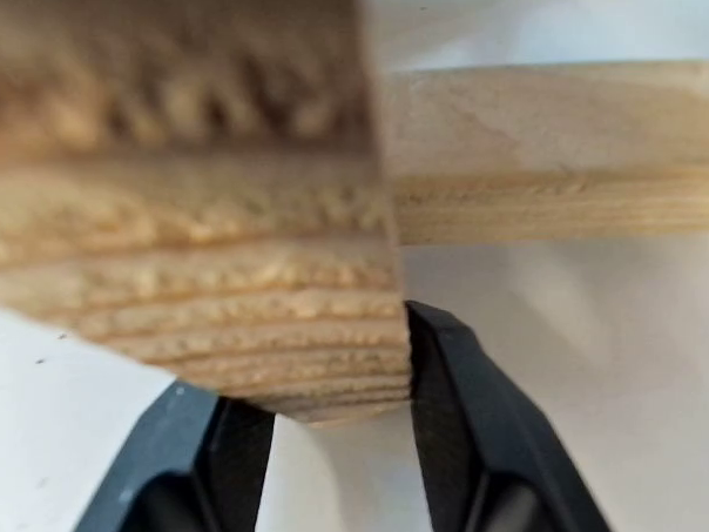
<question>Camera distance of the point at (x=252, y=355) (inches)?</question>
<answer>About 2.3in.</answer>
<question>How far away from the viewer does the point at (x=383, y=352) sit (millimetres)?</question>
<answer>About 64mm.</answer>
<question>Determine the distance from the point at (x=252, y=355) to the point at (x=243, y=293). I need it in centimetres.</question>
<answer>About 1.4cm.</answer>
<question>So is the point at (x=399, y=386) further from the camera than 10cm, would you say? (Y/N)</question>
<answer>N.</answer>
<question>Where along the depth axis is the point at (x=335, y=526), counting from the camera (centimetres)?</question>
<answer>About 8.0cm.</answer>
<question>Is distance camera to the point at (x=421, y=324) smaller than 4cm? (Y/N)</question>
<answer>N.</answer>
